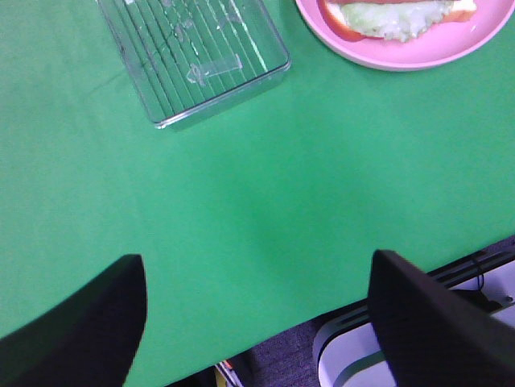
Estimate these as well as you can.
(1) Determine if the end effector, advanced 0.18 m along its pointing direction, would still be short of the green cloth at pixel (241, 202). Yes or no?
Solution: Yes
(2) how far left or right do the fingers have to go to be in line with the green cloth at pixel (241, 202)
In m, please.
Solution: left by 0.010
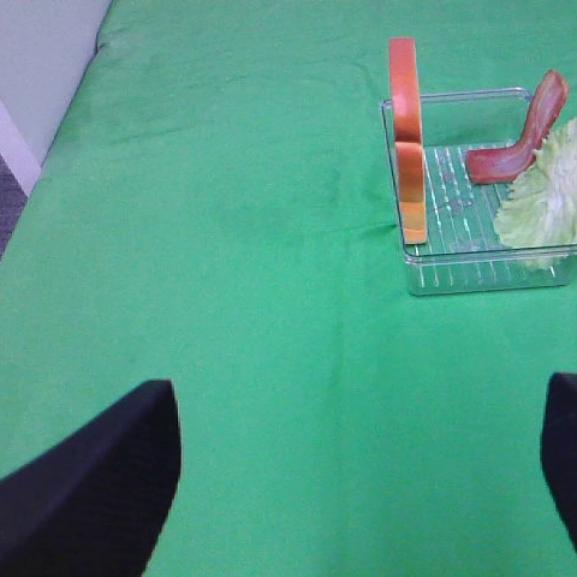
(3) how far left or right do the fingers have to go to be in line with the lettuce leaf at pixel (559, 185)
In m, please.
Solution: right by 0.159
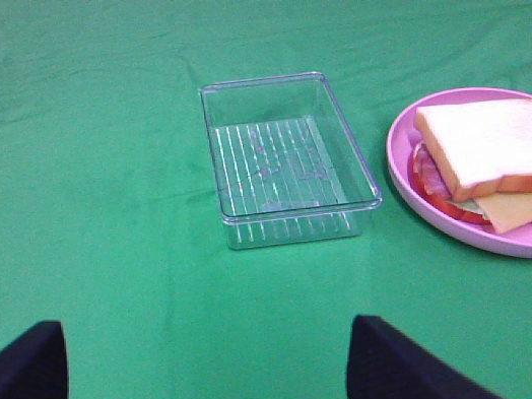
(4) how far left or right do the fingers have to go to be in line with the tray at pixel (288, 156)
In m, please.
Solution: right by 0.093
